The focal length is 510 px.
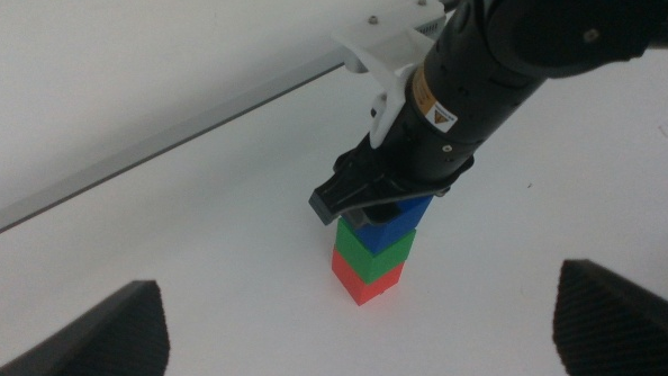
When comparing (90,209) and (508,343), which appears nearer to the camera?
(508,343)

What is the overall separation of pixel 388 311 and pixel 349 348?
55 mm

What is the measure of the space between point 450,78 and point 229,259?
1.139ft

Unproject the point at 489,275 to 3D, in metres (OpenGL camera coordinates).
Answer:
(0.163, -0.091, -0.533)

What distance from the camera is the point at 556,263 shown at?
21.51 inches

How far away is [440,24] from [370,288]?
255 mm

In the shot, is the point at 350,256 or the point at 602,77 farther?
the point at 602,77

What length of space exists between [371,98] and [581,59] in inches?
19.43

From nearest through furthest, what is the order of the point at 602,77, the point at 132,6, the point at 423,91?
the point at 423,91 → the point at 132,6 → the point at 602,77

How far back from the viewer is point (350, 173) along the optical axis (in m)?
0.332

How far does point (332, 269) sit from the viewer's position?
521mm

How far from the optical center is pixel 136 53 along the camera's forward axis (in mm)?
617

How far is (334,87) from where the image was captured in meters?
0.700

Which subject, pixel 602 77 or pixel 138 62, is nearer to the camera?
pixel 138 62

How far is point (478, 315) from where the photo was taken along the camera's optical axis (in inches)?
19.88

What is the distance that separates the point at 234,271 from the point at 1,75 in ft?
1.038

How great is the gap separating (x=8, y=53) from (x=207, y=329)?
1.131 ft

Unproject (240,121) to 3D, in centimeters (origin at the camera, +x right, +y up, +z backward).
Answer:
(-12.0, 8.6, -65.3)

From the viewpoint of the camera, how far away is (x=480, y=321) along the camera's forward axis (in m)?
0.502

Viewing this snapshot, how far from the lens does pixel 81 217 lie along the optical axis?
21.63 inches

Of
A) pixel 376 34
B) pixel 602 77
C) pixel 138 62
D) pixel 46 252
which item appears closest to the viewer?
pixel 376 34

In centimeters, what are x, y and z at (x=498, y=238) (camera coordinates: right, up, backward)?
(18.2, -5.5, -56.3)

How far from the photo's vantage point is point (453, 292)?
0.519 m
